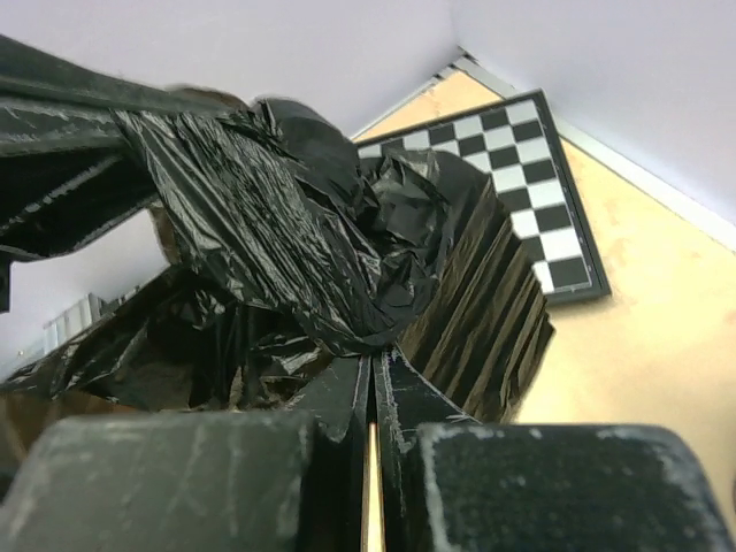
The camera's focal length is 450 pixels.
(1) How far is pixel (8, 350) from the mat at (522, 184)? Measure in mm. Number only.
Solution: 836
(2) Depth order question: does pixel (91, 132) come after the mat at (522, 184) going away from the camera? Answer yes or no.
Solution: No
(3) From where this photo was taken, how far away is pixel (23, 179)? Measure in mm. Number only.
Solution: 126
(4) I'd like to know the distance between pixel (59, 41) and pixel (30, 289). Measure in mm. Number only.
Solution: 381
(5) distance from camera to pixel (59, 41)? Measure in mm. Number only.
Solution: 502
(6) Compute the depth of pixel (28, 321) in camera coordinates. Measure in mm. Number only.
Solution: 722
(7) pixel (8, 350) further than 1700 mm from cam
Answer yes or no.
Solution: No
